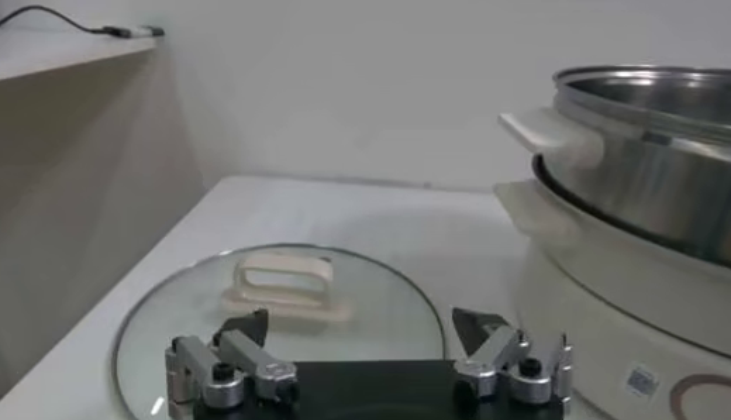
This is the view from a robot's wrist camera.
Hey, which is nearer the camera, point (x=41, y=127) or point (x=282, y=275)?
Answer: Point (x=282, y=275)
quick q: point (x=290, y=209) under 100 centimetres from the cam? Yes or no?
Answer: Yes
So how far is point (x=41, y=127) from point (x=492, y=55)?
Answer: 71.8 centimetres
Can you tell me whether point (x=492, y=55) or point (x=138, y=278) is closer to the camera?
Answer: Point (x=138, y=278)
How far apart are point (x=290, y=209) and point (x=403, y=120) in real space, point to point?
Answer: 21.3 centimetres
